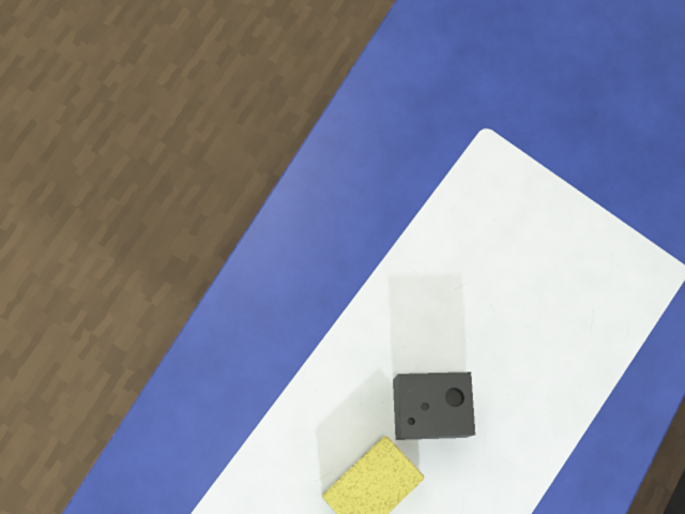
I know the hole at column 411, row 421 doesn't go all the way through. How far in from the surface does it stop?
1.4 centimeters
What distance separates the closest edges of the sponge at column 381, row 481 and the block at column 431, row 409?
0.7 centimeters
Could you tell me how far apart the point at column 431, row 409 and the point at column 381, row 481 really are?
8.8 centimeters
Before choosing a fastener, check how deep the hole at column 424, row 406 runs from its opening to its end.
0.6 centimeters
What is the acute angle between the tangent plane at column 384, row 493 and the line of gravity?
90°
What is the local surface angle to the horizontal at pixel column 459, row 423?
0°
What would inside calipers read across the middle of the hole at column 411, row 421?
0.8 centimeters
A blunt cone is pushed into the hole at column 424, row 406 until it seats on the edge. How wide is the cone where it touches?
0.8 centimeters
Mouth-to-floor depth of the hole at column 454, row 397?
1.8 centimeters
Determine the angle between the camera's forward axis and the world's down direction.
14°
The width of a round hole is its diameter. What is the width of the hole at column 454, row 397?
2.0 centimeters
